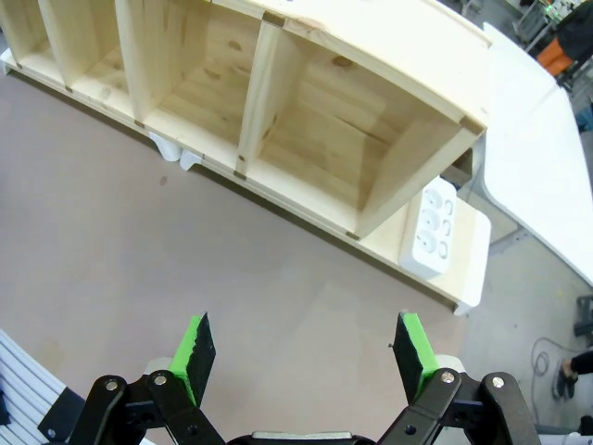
(1) What is the direct line distance between the spot at pixel (x=81, y=67) and the spot at pixel (x=536, y=50)?
(a) 404.5 centimetres (b) 248.8 centimetres (c) 153.0 centimetres
Solution: a
(2) Checking: how far is the spot at pixel (x=228, y=265) from the spot at pixel (x=319, y=96)?
(a) 30.7 centimetres (b) 53.8 centimetres
Solution: a
(3) Which of these two is further from the camera: the spot at pixel (x=142, y=85), the spot at pixel (x=386, y=290)?
(a) the spot at pixel (x=142, y=85) (b) the spot at pixel (x=386, y=290)
Solution: b
(4) Please tell me the depth of the spot at pixel (x=228, y=265) as seen from the camera.
(a) 49.7 centimetres (b) 99.1 centimetres
Solution: a
(5) i need the depth for the spot at pixel (x=319, y=96)
(a) 36.6 centimetres (b) 52.4 centimetres (c) 75.2 centimetres
Solution: b
(6) Can you tell how far the spot at pixel (x=393, y=362) is from the camera?
(a) 50.1 centimetres (b) 35.3 centimetres
Solution: a
